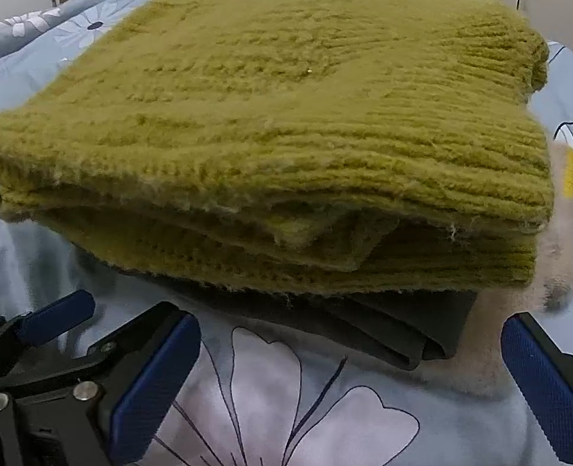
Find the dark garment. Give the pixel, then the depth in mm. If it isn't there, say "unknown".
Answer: (401, 323), 139 millimetres
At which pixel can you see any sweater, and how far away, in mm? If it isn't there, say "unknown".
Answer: (270, 121), 91 millimetres
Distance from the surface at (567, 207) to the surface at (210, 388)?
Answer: around 232 millimetres
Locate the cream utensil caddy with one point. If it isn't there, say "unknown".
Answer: unknown
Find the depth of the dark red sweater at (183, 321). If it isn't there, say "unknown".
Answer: unknown
